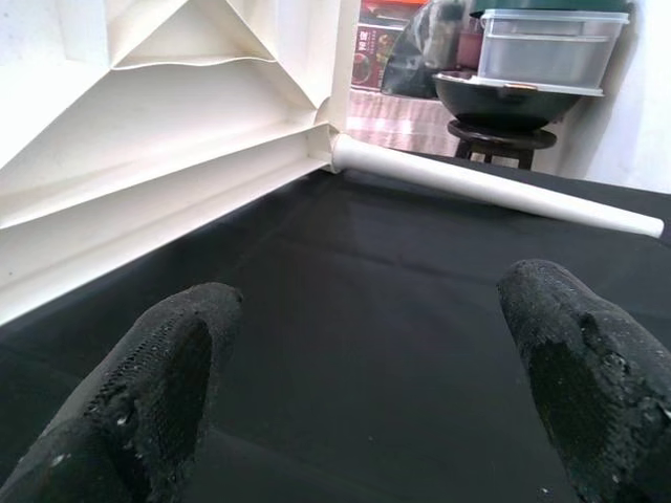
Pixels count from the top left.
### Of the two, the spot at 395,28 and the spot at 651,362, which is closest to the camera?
The spot at 651,362.

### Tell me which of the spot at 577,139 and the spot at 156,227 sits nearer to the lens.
The spot at 156,227.

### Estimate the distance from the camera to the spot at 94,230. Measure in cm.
28.3cm.

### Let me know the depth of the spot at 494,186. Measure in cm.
49.3cm.

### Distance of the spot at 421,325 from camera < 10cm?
No.

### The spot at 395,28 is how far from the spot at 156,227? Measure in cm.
122.3cm.

